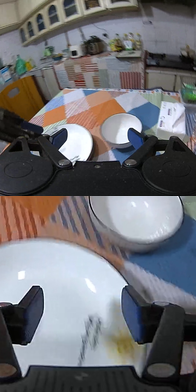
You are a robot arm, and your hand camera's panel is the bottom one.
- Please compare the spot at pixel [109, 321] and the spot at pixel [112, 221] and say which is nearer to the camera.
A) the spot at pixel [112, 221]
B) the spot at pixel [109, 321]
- B
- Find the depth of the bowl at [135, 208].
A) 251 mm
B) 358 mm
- B
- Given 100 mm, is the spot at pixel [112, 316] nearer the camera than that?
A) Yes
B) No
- B
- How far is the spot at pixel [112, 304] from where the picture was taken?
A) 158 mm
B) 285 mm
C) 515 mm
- B
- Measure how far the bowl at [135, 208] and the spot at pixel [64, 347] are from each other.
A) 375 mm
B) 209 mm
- B
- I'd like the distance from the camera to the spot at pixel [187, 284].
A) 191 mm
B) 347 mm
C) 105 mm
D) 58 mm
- B
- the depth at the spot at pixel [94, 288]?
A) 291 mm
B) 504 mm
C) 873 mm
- A
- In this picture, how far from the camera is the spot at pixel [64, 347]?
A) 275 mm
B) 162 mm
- A
